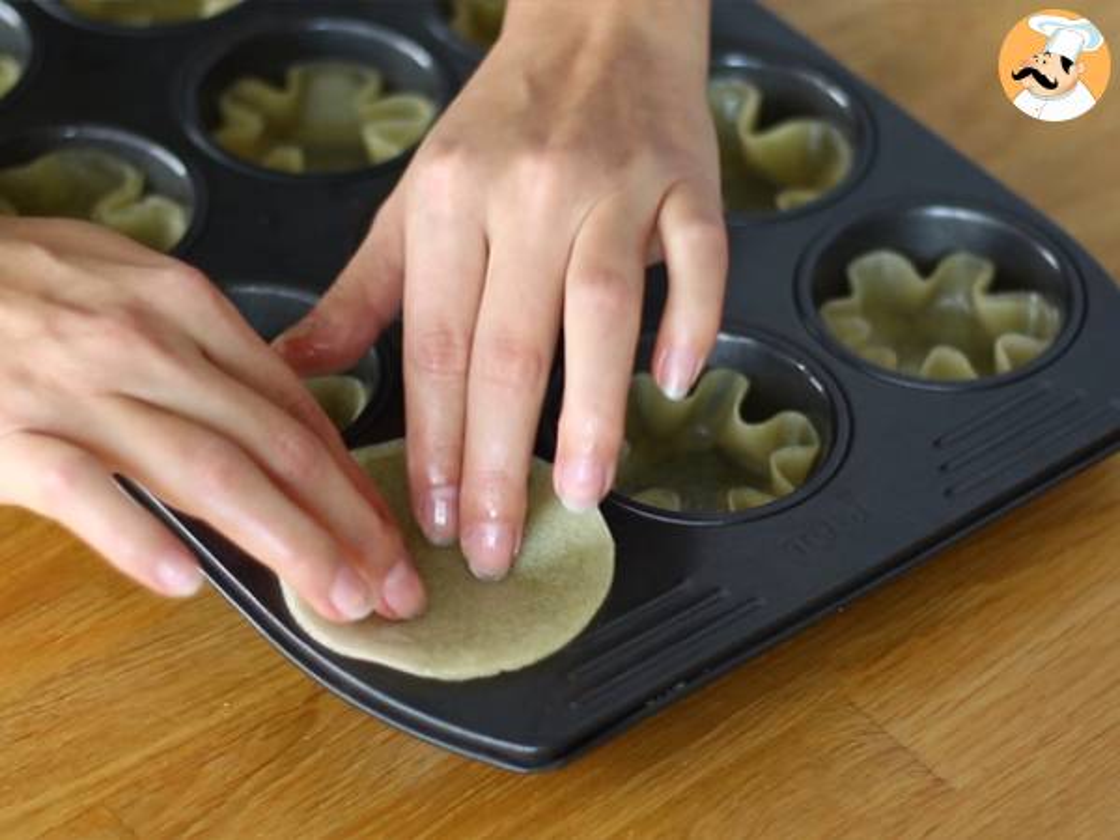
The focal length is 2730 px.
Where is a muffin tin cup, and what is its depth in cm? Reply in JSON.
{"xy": [760, 404], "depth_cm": 75.0}
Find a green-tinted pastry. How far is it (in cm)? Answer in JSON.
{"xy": [478, 605], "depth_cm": 66.7}
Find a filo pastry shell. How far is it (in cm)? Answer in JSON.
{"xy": [939, 318], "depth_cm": 79.3}
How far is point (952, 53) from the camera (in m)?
0.866
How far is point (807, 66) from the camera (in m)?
0.825
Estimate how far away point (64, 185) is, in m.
0.803
